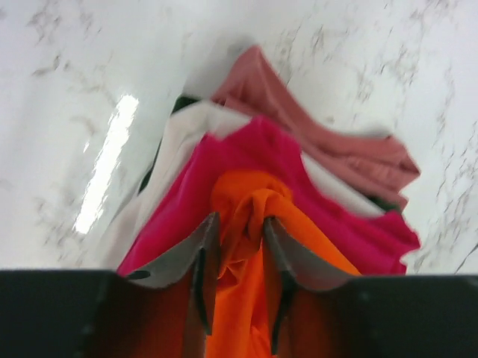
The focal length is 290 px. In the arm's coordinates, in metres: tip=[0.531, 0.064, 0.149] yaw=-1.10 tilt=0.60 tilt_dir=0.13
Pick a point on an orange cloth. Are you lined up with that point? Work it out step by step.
Orange cloth: pixel (246, 197)
Going straight down, the gripper lands at: (239, 216)
Gap right in the picture ≈ 0.002 m
Gap up in the picture ≈ 0.013 m
Picture right, in the arm's axes = (cos(yaw), sin(yaw)) = (cos(-1.10), sin(-1.10)) = (0.454, -0.891)
Picture up, in the arm's axes = (-sin(yaw), cos(yaw)) = (0.891, 0.454)
Move = gap right × picture right + gap up × picture up = 0.002 × (0.454, -0.891) + 0.013 × (0.891, 0.454) = (0.012, 0.004) m
Goal = tip + move = (0.531, 0.064) + (0.012, 0.004) = (0.543, 0.068) m
Length of the move = √(0.012² + 0.004²) = 0.013 m
Lined up (within 0.02 m)? 0.013 < 0.02, so yes
